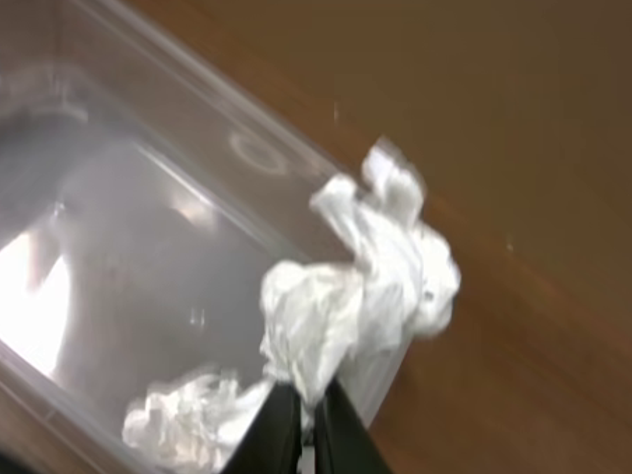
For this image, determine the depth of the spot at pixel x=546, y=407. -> 37.9 centimeters.
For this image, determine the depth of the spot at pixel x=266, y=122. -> 28.4 centimeters.
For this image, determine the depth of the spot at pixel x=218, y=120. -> 30.6 centimeters.
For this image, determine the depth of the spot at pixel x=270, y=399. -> 8.0 centimeters.
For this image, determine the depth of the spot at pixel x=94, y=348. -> 27.6 centimeters.
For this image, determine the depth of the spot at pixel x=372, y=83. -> 42.6 centimeters.
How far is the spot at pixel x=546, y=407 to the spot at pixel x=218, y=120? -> 34.9 centimeters.
